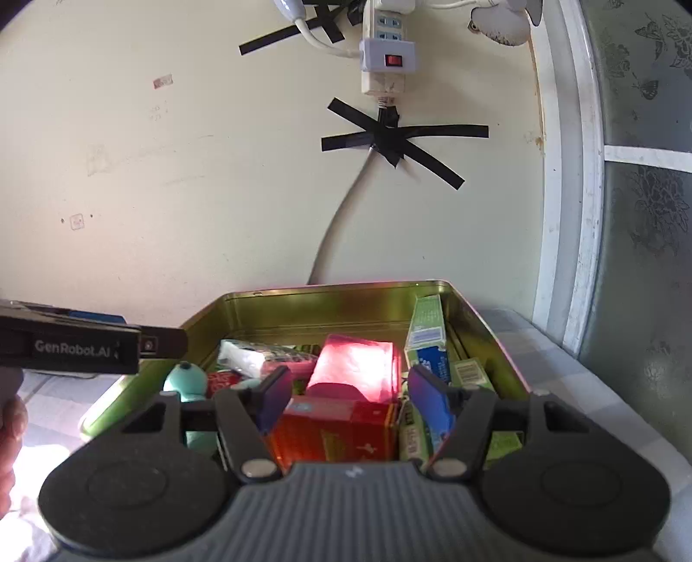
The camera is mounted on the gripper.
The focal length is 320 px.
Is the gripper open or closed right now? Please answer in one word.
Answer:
Open
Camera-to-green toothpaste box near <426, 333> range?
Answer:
23.6 centimeters
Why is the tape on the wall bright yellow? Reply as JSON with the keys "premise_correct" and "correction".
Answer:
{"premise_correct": false, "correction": "The tape on the wall is black, not yellow."}
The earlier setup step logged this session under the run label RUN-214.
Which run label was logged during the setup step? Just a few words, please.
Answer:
Run label RUN-214
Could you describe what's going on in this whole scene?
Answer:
A black gripper faces an open, shiny gold-green container filled with small packages and boxes, set on a cloth-covered surface. Behind it is a pale, marked wall with electrical fittings and cords held up by strips of black tape. A frosted, patterned panel is on the right, and part of a hand shows at the left edge.
